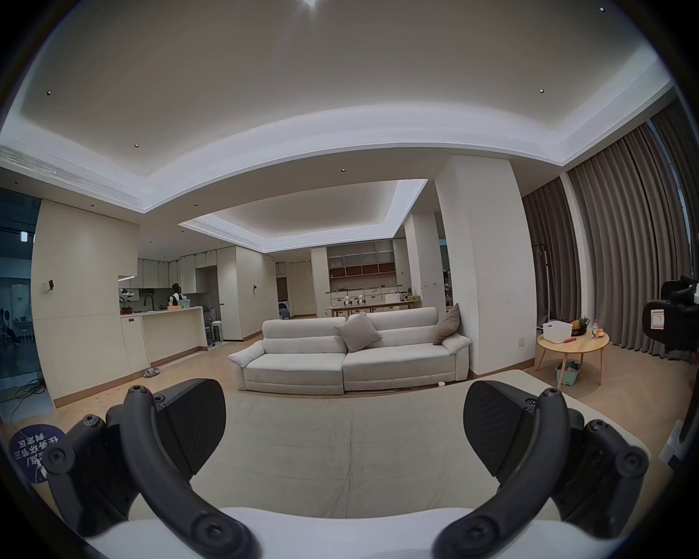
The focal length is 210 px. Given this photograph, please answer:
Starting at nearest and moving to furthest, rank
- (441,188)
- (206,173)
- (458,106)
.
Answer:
(458,106) → (206,173) → (441,188)

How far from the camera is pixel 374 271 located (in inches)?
223.03

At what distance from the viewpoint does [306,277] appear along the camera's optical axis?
6.196 m

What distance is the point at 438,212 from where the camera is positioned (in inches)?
150.69

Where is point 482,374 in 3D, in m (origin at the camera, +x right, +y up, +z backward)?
(1.346, -0.964, -1.751)

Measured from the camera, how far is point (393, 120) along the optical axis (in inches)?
65.98

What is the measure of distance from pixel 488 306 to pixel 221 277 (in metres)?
5.422

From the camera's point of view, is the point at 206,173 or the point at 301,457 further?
the point at 206,173

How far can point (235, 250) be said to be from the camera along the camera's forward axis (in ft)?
15.489

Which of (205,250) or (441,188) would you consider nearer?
(441,188)

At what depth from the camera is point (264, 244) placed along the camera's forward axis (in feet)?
19.086

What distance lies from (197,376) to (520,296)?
4.232 metres

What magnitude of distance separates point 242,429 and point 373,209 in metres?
4.307

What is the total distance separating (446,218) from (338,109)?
166.8 cm

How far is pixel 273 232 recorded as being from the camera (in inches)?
202.38

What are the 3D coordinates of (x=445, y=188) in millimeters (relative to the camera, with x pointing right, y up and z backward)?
(1099, 1038, -2159)

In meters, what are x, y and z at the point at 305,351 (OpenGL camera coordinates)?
(-0.549, -0.901, -2.544)

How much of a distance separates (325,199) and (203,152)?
7.138 ft

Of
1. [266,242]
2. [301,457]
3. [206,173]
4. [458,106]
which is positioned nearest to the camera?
[301,457]

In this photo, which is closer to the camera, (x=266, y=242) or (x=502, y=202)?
(x=502, y=202)

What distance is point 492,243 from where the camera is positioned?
1.771 m

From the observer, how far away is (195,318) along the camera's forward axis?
368.0 centimetres

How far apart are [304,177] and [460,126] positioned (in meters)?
1.802
